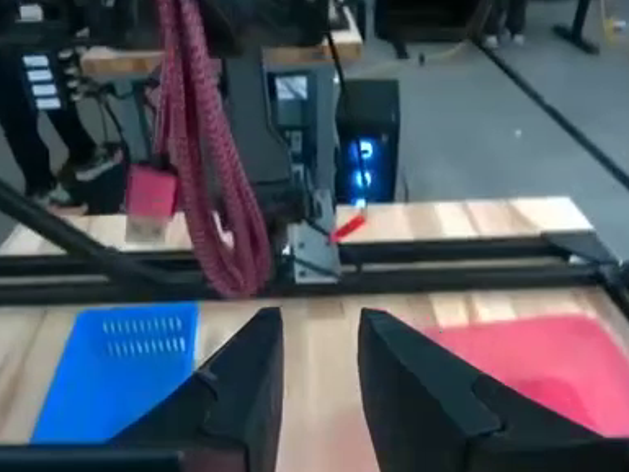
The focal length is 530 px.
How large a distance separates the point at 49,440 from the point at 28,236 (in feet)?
1.27

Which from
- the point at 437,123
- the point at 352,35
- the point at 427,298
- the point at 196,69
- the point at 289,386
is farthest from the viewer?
the point at 437,123

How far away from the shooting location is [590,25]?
4.38 meters

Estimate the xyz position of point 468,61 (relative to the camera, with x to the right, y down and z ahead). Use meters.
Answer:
(1.097, -1.258, 3.929)

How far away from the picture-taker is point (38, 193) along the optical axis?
241.4cm

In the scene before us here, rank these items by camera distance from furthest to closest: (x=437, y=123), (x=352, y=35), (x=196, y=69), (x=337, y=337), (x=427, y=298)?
(x=437, y=123), (x=352, y=35), (x=427, y=298), (x=337, y=337), (x=196, y=69)

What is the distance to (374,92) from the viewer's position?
211.1 cm

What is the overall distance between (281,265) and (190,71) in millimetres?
450

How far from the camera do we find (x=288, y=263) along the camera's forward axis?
582 millimetres

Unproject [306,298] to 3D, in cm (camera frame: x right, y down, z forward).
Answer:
(-1.0, 6.7, 57.6)

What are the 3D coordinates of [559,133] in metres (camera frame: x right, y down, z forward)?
(1.282, -0.540, 2.890)

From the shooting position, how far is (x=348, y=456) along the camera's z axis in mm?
419

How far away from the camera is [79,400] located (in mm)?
440

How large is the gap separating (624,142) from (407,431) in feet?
10.30

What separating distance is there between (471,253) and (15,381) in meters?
0.49

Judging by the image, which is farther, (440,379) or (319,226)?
(319,226)

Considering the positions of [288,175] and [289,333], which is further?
[289,333]

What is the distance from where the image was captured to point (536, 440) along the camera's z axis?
60mm

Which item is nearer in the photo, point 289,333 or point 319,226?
point 289,333

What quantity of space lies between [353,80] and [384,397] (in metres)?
2.25

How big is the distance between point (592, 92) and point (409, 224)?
320.9 centimetres

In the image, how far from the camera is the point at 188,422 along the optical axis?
0.06 m

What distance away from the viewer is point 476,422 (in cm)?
6.4
